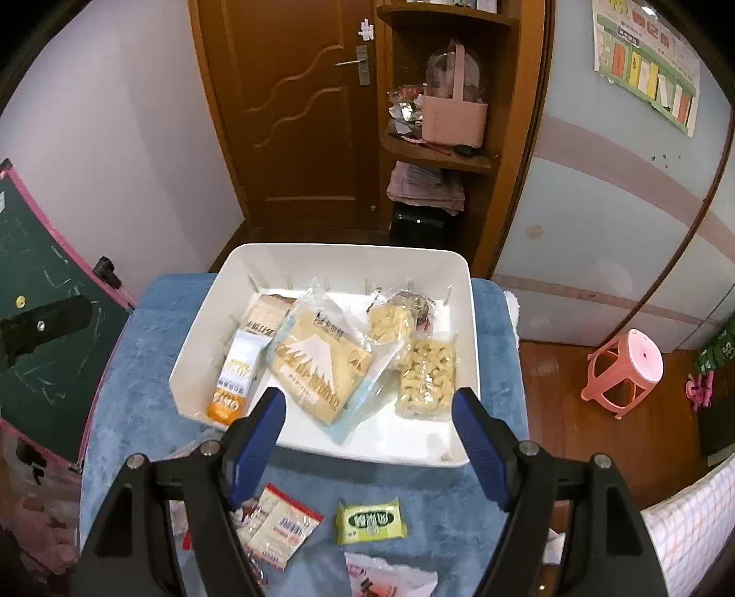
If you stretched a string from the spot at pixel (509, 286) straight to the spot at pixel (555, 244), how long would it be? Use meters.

Approx. 0.224 m.

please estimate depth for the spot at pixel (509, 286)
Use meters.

Approx. 0.849 m.

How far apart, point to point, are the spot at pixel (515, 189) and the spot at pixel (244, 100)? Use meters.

Approx. 1.245 m.

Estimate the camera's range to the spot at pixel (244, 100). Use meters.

Approx. 0.944 m.

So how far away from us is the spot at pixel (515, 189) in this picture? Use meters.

Approx. 0.571 m.

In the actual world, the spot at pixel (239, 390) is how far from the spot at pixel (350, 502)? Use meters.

Approx. 0.177 m.

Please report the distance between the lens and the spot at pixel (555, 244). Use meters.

Approx. 0.669 m.

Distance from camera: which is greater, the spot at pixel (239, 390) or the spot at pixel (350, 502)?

The spot at pixel (239, 390).

